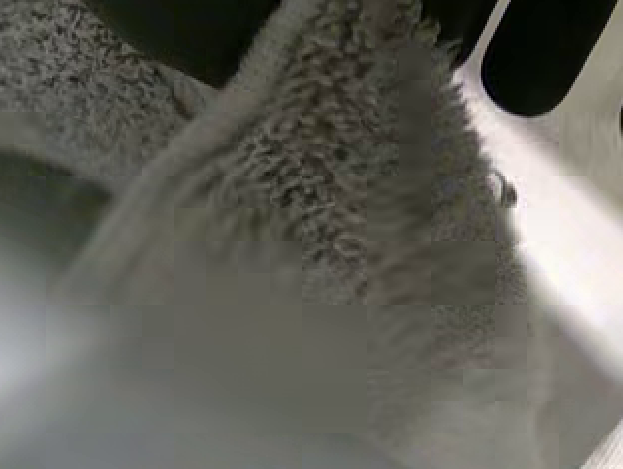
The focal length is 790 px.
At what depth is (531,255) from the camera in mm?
501

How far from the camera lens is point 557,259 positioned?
0.52 metres

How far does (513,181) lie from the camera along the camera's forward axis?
58.5 centimetres

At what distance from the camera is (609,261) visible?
0.56 m
